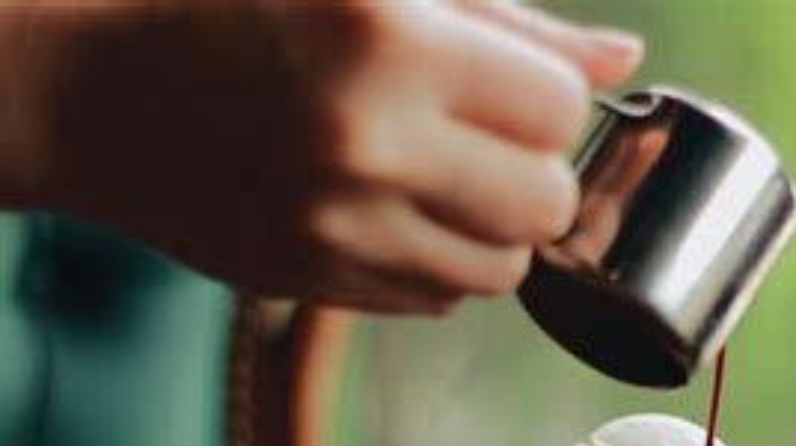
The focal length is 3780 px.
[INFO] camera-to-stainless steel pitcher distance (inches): 35
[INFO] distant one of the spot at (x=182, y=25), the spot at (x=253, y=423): spot at (x=253, y=423)
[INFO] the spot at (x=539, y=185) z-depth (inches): 33
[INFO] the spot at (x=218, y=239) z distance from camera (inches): 34
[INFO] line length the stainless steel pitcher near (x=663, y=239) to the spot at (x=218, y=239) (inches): 4
